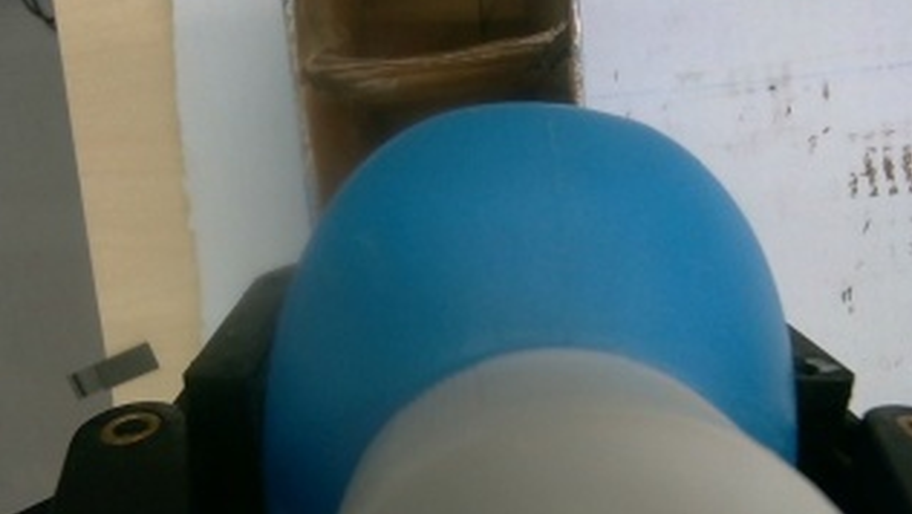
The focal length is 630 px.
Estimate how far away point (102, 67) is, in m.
0.423
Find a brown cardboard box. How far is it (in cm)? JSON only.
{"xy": [431, 1], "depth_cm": 38.2}
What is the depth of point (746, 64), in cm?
37.8
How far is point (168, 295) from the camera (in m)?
0.439
